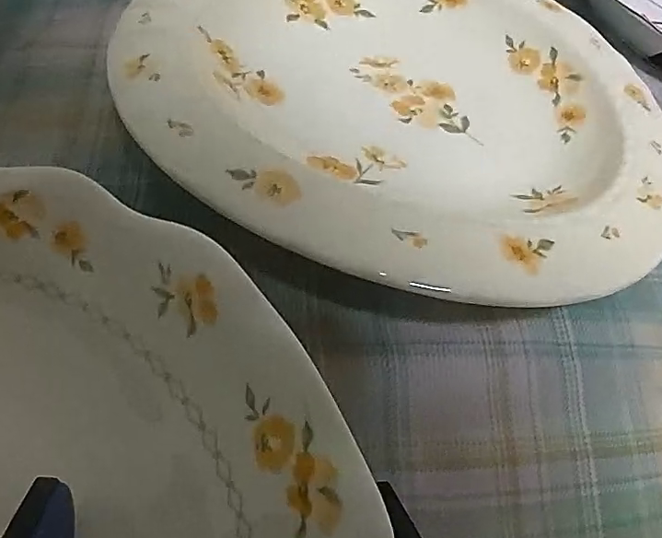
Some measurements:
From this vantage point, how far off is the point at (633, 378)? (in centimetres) 16.1cm
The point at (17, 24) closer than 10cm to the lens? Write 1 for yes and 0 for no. 0
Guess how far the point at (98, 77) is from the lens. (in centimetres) 20.0cm
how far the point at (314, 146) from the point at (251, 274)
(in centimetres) 4.9cm
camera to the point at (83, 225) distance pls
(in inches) 4.8in
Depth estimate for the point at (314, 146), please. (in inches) 7.0in
